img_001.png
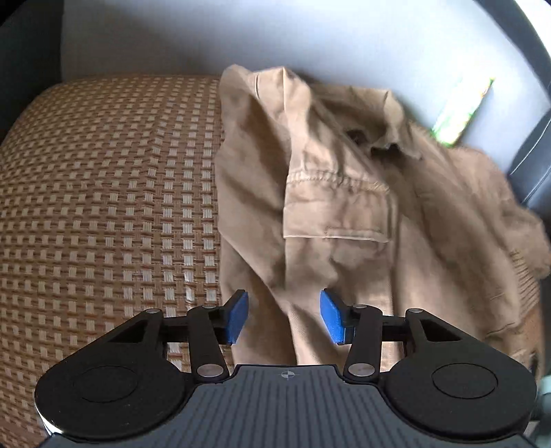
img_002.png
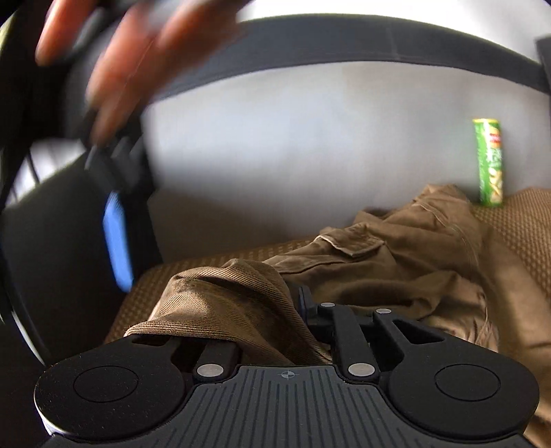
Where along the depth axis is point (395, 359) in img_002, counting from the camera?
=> Seen from the camera, point (395, 359) in img_002 lies at a depth of 0.067 meters.
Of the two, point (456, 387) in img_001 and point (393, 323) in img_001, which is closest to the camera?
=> Depth-wise, of point (456, 387) in img_001 and point (393, 323) in img_001, the nearer is point (456, 387) in img_001.
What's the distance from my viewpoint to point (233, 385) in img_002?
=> Point (233, 385) in img_002 has a depth from the camera of 0.056 meters.
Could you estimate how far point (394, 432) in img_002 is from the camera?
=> The range from the camera to point (394, 432) in img_002 is 0.038 meters.
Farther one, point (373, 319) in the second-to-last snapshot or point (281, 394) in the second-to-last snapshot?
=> Of point (373, 319) in the second-to-last snapshot and point (281, 394) in the second-to-last snapshot, the more distant from the viewpoint is point (373, 319) in the second-to-last snapshot.
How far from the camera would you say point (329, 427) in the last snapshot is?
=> The camera's distance to point (329, 427) in the last snapshot comes out to 0.043 meters.
